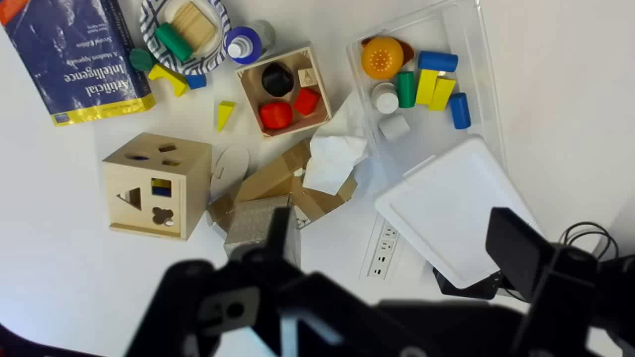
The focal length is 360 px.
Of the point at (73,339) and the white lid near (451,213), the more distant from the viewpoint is the point at (73,339).
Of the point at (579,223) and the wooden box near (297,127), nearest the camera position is the wooden box near (297,127).
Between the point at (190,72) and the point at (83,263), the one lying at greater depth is the point at (83,263).
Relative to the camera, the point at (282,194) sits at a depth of 699 millimeters.
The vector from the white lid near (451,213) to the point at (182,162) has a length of 483 millimeters.
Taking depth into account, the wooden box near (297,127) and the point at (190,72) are 205 millimeters apart.
